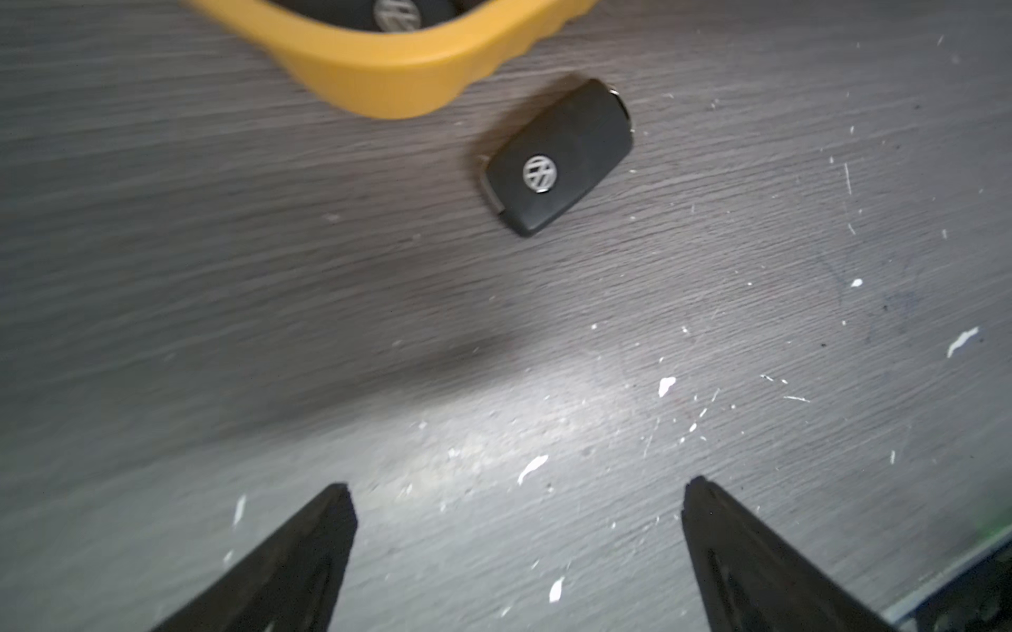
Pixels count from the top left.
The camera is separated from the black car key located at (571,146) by 13.4 centimeters.
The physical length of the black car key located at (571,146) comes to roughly 6.4 centimeters.
